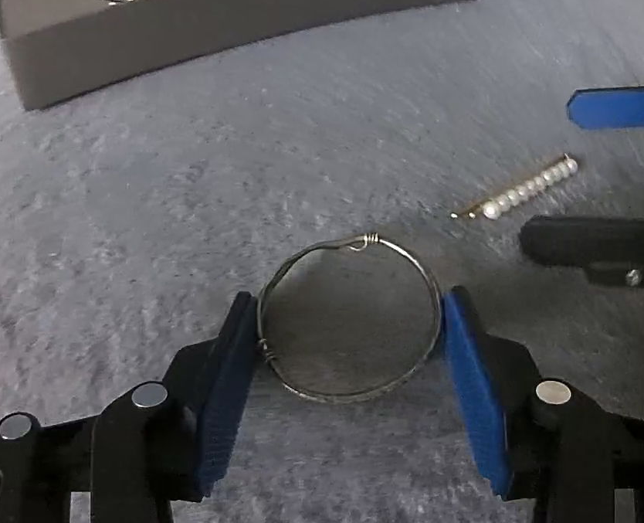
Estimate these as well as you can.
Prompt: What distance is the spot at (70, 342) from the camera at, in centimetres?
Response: 11.8 centimetres

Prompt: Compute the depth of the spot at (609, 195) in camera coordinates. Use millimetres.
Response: 168 millimetres

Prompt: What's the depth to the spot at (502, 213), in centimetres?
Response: 15.8 centimetres

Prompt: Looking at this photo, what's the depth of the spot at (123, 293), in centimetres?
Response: 12.9 centimetres

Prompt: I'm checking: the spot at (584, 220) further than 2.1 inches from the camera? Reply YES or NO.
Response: YES

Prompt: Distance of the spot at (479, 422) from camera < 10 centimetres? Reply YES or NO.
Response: YES

